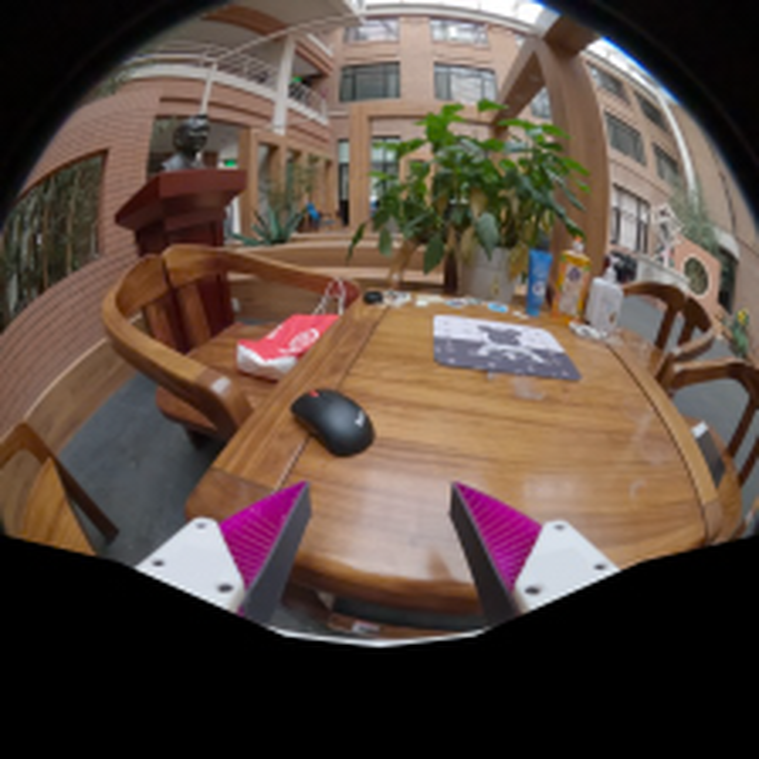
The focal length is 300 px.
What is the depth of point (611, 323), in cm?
57.5
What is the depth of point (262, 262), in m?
0.902
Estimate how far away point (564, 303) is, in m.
0.598
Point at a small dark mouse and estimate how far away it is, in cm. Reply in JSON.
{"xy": [337, 421], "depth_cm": 28.6}
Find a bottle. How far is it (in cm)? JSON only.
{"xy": [604, 303], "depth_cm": 55.9}
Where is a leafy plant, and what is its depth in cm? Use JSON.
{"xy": [493, 194], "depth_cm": 92.8}
